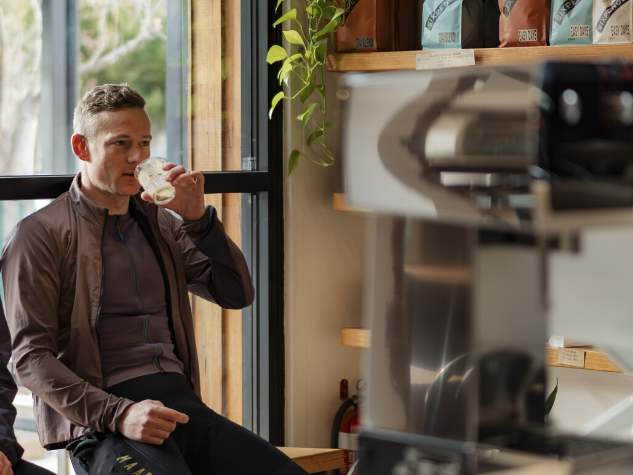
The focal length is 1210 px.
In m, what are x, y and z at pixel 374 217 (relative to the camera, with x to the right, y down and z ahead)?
(0.06, -0.02, 1.33)

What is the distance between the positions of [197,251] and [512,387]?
1938 millimetres

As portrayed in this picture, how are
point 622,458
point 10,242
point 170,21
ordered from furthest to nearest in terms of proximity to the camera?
point 170,21 > point 10,242 > point 622,458

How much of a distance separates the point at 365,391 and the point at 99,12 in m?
2.17

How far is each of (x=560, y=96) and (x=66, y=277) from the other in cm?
188

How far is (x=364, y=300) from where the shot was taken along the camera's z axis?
12.7 ft

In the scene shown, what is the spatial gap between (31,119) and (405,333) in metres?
2.00

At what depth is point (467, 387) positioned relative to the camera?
1264 millimetres

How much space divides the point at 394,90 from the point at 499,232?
18 cm

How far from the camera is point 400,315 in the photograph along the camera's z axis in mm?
1337

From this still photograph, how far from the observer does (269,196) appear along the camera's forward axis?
11.9 ft

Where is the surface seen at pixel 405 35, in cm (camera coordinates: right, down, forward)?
(27, -60, 360)

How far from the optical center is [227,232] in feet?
11.9

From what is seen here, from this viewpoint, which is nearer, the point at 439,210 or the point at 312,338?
the point at 439,210

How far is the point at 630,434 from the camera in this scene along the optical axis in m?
1.27

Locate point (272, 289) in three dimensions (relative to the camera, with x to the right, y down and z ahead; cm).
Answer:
(-13, 16, 365)

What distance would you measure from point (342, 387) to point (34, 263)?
1.38m

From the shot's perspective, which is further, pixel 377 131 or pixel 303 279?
pixel 303 279

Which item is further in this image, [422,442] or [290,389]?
[290,389]

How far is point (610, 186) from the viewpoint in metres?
1.13

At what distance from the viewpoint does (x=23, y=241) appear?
2.77 meters

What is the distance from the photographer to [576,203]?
44.1 inches

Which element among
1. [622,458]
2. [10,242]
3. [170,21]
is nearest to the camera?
[622,458]
